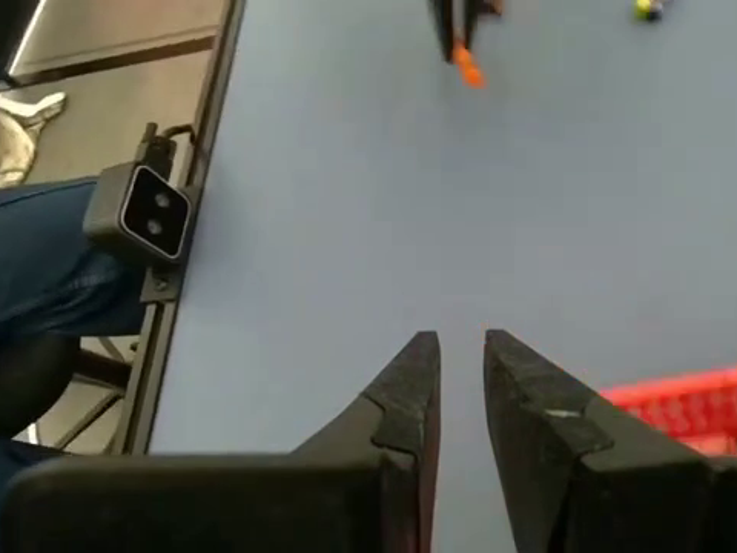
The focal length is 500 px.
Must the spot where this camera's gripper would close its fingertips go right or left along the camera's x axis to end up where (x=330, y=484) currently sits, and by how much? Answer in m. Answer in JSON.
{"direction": "left", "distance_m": 0.023}

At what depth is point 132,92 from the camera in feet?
5.842

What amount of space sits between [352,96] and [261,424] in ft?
0.711

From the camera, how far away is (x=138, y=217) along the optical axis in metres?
0.273

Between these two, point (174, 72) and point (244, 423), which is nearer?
point (244, 423)

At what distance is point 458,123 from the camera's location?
0.300 m

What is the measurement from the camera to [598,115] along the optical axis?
273 mm

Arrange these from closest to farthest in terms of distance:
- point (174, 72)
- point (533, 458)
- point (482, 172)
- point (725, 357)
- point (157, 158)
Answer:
1. point (533, 458)
2. point (725, 357)
3. point (482, 172)
4. point (157, 158)
5. point (174, 72)

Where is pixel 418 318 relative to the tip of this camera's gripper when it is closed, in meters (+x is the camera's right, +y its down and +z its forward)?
(0.006, 0.004, 0.146)

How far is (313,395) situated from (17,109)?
2.011m

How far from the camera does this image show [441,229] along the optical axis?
27.2 centimetres

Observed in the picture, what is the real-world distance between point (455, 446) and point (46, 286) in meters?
0.538

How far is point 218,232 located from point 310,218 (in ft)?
0.200

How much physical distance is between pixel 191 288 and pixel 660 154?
27.5cm

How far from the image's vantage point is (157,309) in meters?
0.301

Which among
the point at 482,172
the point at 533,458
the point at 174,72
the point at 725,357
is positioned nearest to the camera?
the point at 533,458

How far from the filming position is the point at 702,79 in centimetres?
26.3

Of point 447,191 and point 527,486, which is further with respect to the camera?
point 447,191

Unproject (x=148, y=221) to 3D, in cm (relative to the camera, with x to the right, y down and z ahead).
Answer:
(-11.8, -2.9, 27.9)

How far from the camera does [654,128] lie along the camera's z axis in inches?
10.20

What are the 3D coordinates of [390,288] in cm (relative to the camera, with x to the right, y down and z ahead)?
(1.2, 0.6, 26.6)

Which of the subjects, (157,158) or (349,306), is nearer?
(349,306)

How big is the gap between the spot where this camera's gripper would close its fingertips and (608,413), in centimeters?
4.5

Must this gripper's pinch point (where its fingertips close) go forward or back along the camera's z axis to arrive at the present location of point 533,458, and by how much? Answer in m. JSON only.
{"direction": "back", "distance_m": 0.036}

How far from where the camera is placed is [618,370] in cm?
21.4

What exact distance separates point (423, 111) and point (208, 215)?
15.2 cm

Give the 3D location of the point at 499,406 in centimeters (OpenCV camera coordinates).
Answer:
(2.4, 2.4, 9.0)
